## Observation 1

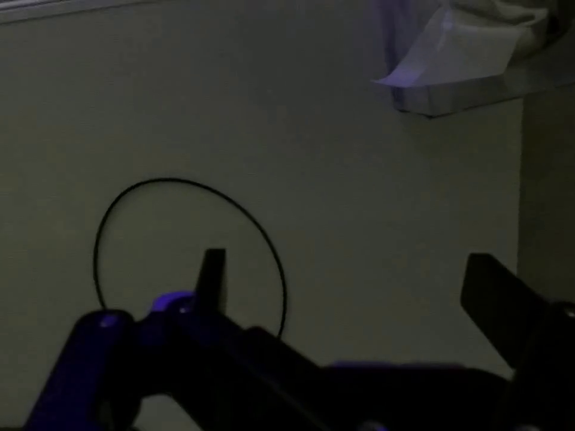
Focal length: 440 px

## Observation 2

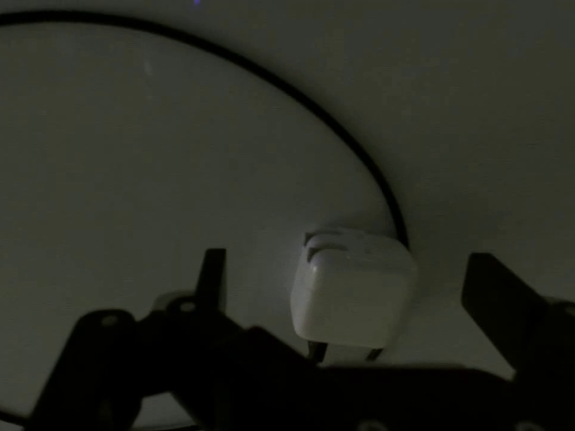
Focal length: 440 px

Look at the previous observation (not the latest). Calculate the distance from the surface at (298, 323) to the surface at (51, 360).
30.3 cm

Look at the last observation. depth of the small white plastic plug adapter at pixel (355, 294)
18.8 cm

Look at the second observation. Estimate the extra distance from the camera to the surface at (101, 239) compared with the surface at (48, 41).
3.6 cm

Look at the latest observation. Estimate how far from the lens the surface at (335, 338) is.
19.8 cm

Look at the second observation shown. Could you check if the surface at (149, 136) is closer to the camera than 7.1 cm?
no

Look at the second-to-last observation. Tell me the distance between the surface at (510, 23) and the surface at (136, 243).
39.9 cm

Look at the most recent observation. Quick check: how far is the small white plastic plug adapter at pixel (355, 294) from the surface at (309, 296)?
1.9 cm

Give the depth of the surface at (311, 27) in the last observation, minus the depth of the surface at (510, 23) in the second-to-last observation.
-12.9 cm

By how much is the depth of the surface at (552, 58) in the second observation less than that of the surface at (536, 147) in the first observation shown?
85.4 cm

